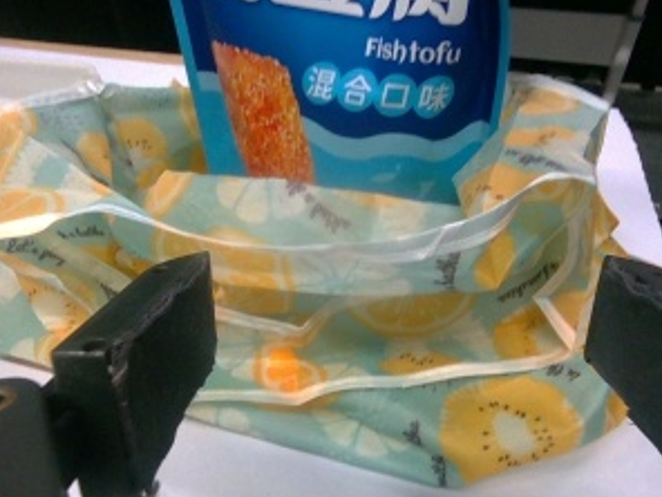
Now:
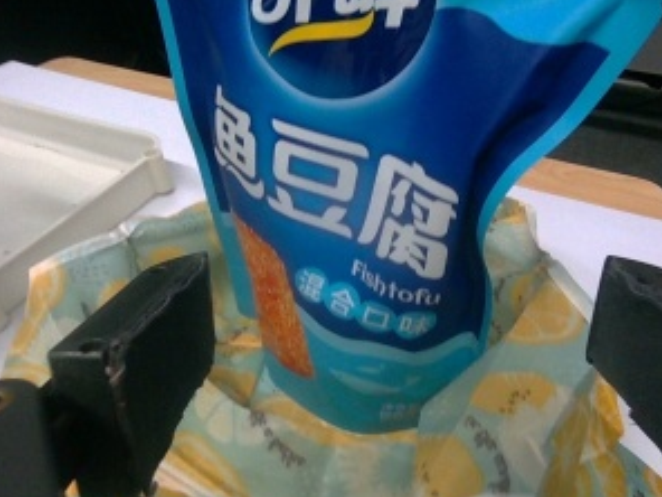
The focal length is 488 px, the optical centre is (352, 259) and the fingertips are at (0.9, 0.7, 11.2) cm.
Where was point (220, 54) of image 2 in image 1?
out of view
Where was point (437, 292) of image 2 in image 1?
[458, 45]
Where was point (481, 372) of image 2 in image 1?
[503, 133]
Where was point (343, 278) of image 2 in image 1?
[356, 64]
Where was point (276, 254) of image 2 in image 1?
[278, 63]
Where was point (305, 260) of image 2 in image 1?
[314, 55]
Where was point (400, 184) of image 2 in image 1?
out of view
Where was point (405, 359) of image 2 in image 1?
[422, 153]
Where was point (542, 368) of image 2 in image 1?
[557, 123]
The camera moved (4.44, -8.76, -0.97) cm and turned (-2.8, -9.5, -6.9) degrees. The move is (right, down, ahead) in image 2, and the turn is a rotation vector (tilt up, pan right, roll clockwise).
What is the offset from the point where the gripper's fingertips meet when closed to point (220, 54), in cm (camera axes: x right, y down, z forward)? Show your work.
Match in image 1: out of view, so can't triangulate
Depth ≈ 17.9 cm
Right of the camera = (x - centre x) × depth / focal length = (220 - 352) × 17.9 / 488 = -4.8 cm
Down from the camera = (y - centre y) × depth / focal length = (54 - 259) × 17.9 / 488 = -7.5 cm
Offset = (right, down, depth) - fingertips = (-4.8, -7.5, 17.9) - (0.9, 0.7, 11.2) = (-5.7, -8.2, 6.7) cm
Would the fingertips close on that exact spot? no
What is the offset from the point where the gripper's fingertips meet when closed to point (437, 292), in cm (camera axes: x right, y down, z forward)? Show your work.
Match in image 1: (458, 45)
Lens distortion: small
Corrected for the turn = (458, 45) rotated by (2.8, 9.5, 6.9) degrees = (579, 23)
Parallax in y = 23 - 292 = -269 px
Pixels from centre = 23 - 259 = -236 px
Depth = (focal length × move down - pixels from centre × move ahead) / parallax = (488 × (-8.76) - (-236) × (-0.97)) / (-269) = (-4274.88 - 228.92) / (-269) = -4503.8 / (-269) = 16.7 cm
Right of the camera = (x - centre x) × depth / focal length = (437 - 352) × 16.7 / 488 = 2.9 cm
Down from the camera = (y - centre y) × depth / focal length = (292 - 259) × 16.7 / 488 = 1.1 cm
Offset = (right, down, depth) - fingertips = (2.9, 1.1, 16.7) - (0.9, 0.7, 11.2) = (2.0, 0.4, 5.5) cm
Would the fingertips close on that exact spot? no
